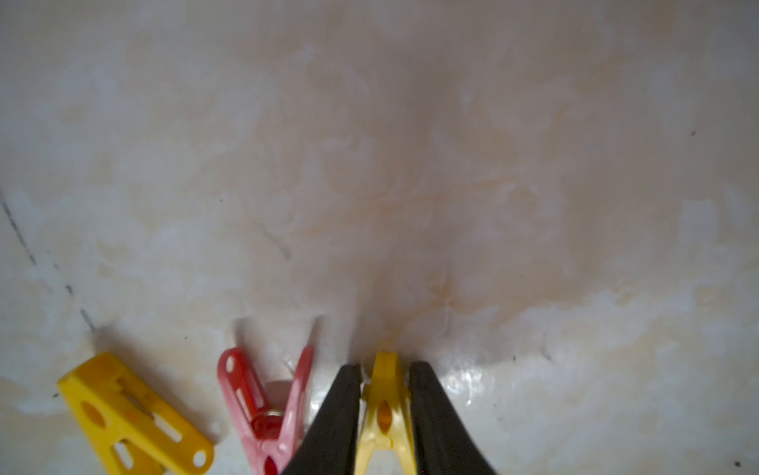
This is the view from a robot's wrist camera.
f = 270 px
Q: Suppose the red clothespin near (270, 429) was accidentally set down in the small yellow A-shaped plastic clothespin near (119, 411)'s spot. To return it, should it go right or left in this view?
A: Right
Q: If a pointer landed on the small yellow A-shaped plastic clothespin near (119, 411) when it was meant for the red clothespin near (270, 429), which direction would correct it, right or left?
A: Right
